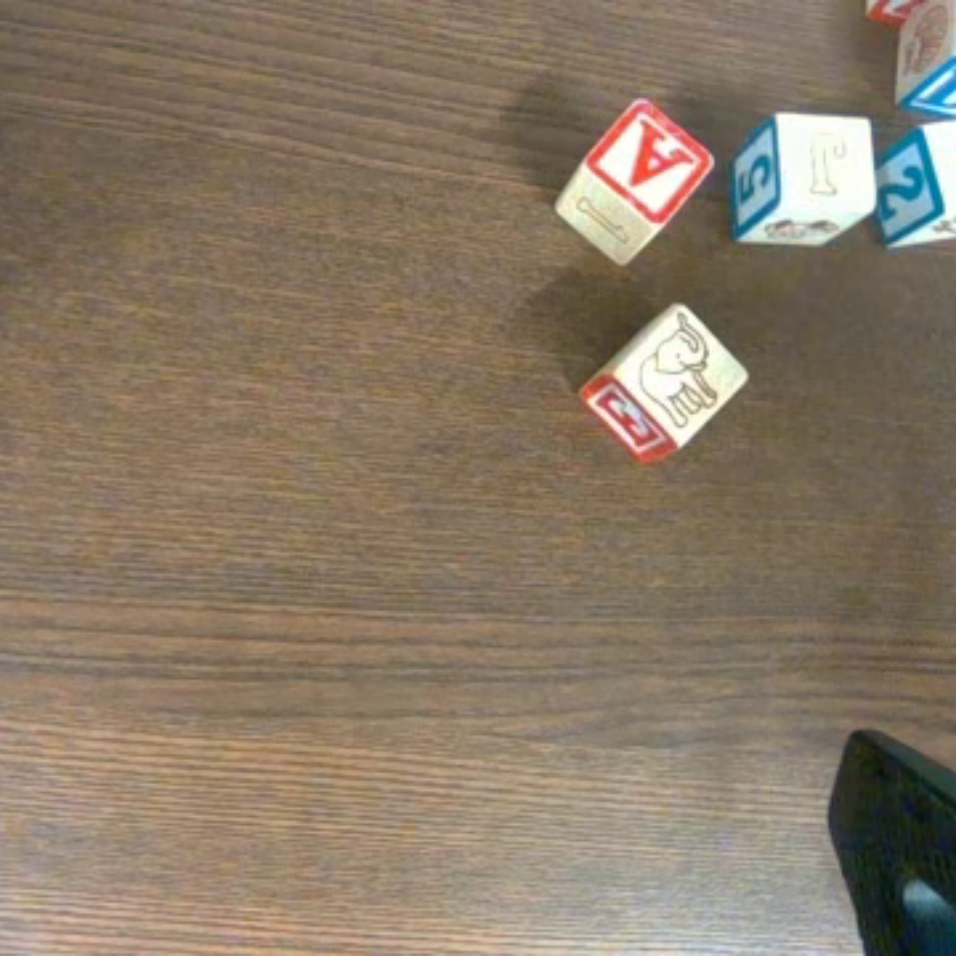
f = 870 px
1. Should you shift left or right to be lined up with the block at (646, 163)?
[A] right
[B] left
[A] right
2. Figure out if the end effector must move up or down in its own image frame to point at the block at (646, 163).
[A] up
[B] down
[A] up
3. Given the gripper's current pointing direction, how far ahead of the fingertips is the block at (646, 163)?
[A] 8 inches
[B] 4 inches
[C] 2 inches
[A] 8 inches
